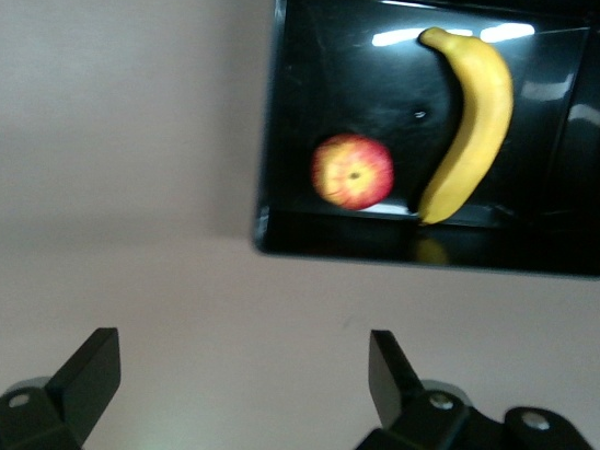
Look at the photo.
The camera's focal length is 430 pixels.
Q1. Suppose someone pokes the banana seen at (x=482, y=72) so it slides right in the picture; does it go away from the centre or toward the centre of the frame?
A. away from the centre B. toward the centre
A1. A

Q2. Which way would you flick the apple, left or right from the camera's view, to shrink its gap to the banana?
A. left B. right
A2. B

Q3. If the apple slid straight toward the gripper, which way would it move across this image, right or left?
A. left B. right
A3. A

